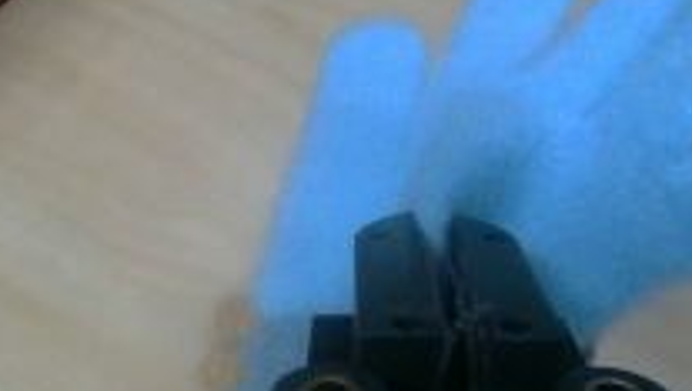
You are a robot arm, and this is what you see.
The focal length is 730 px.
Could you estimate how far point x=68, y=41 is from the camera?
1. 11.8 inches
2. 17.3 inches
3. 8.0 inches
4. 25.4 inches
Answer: 1
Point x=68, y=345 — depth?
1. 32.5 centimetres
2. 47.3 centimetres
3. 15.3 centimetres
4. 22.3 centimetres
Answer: 4
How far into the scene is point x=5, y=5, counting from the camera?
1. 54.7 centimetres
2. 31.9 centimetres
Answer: 2
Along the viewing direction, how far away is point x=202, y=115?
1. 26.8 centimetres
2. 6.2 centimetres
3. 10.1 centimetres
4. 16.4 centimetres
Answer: 1
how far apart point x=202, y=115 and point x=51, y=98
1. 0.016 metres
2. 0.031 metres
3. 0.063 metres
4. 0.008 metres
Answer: 3
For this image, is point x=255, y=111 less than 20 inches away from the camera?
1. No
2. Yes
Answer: 2
